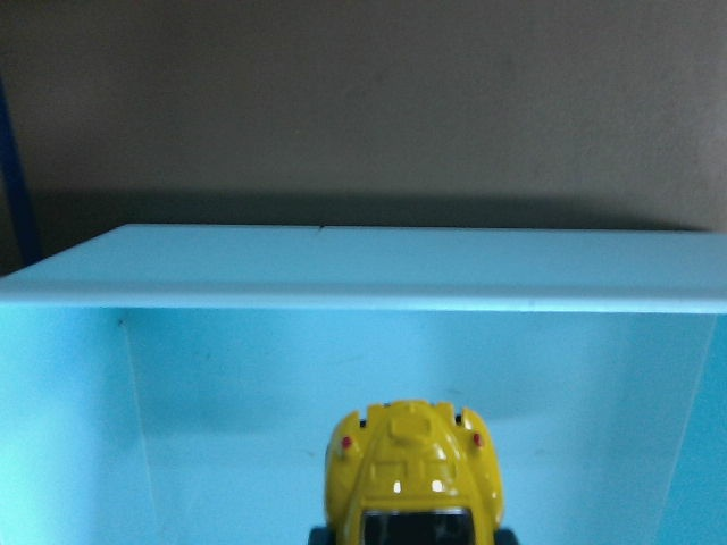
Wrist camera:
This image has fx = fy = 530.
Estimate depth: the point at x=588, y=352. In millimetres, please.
About 274 millimeters
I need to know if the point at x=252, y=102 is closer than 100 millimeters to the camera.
No
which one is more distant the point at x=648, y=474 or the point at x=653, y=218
The point at x=648, y=474
